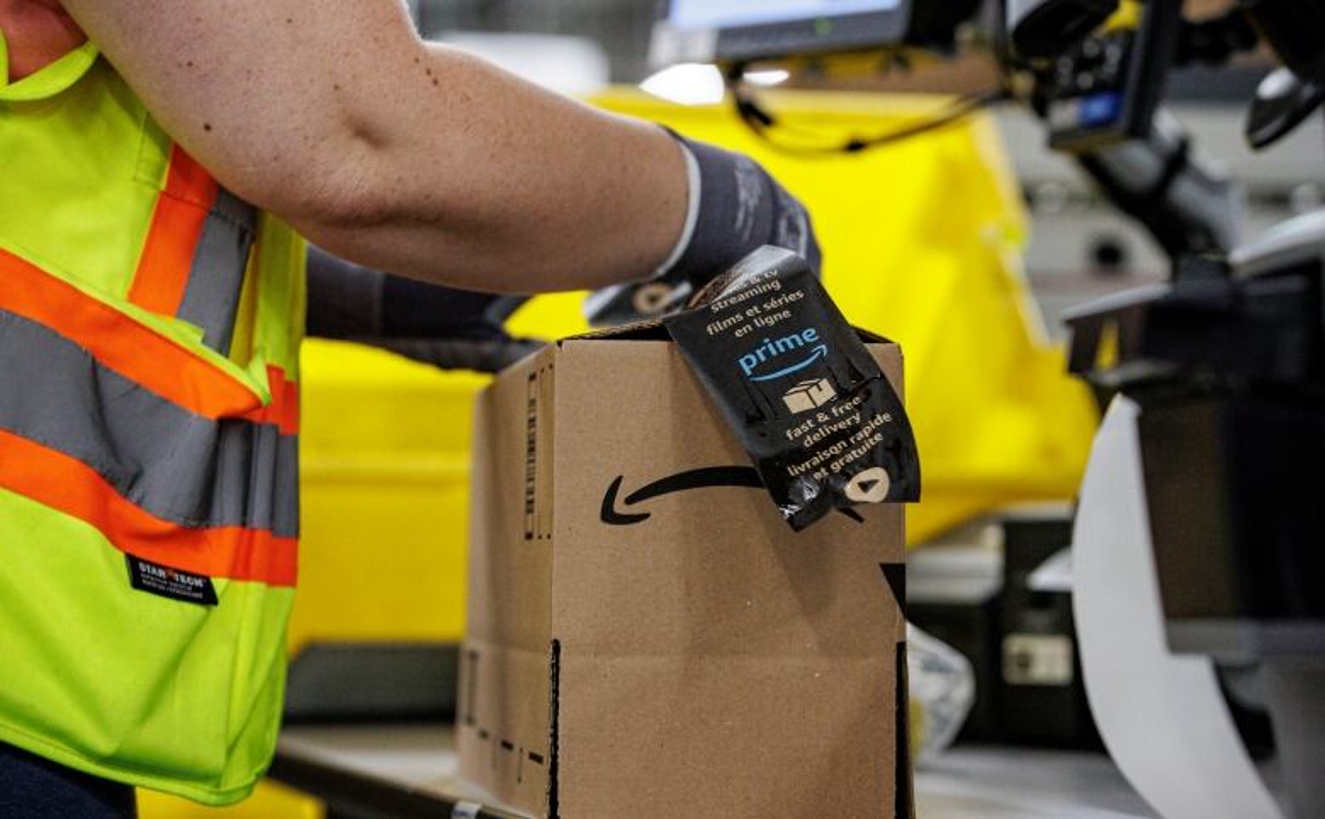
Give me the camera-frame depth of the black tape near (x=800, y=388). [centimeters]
About 105.3cm
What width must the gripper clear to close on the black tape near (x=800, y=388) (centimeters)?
About 7.1cm
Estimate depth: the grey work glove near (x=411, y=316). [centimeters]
About 136.8cm
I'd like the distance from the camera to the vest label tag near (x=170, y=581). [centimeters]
About 109.9cm
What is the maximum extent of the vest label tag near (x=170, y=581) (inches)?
About 1.9in
